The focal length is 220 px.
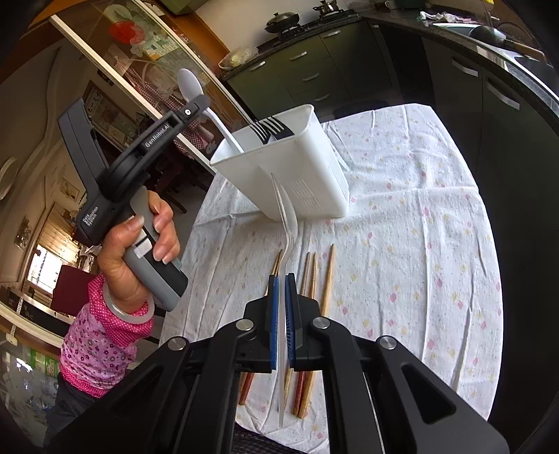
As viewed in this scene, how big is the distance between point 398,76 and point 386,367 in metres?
1.661

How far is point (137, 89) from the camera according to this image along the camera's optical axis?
2.616 feet

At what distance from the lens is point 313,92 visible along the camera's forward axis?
1546mm

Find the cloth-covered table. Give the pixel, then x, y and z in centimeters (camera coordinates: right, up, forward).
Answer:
(402, 224), at (16.5, 0.9, 25.0)

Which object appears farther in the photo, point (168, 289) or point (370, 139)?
point (370, 139)

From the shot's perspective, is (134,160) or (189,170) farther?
(189,170)

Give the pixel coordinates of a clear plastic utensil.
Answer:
(288, 217)

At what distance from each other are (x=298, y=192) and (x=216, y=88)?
1.687 m

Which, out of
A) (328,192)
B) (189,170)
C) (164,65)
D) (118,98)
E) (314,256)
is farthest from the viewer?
(118,98)

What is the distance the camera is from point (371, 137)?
1.157 feet

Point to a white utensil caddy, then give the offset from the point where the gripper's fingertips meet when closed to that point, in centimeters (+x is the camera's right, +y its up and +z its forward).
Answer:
(299, 163), offset (2.3, 10.8, 9.4)

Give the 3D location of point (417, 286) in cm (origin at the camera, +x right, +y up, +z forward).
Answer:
(16.0, -6.4, 20.3)

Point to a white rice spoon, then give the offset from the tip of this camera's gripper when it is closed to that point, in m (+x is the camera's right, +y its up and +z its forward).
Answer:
[195,90], offset (-0.093, 0.194, 0.063)

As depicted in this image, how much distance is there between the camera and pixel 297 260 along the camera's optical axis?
1.026 feet

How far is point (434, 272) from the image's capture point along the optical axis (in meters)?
0.198

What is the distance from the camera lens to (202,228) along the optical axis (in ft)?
1.621

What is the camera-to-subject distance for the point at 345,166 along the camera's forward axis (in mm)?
354

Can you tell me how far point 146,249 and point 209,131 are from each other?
1.413 m

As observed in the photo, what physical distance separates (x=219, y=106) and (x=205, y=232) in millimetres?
1391

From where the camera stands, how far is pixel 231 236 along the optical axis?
16.49 inches

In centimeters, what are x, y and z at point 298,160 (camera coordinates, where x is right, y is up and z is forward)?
(2.2, 7.4, 21.9)
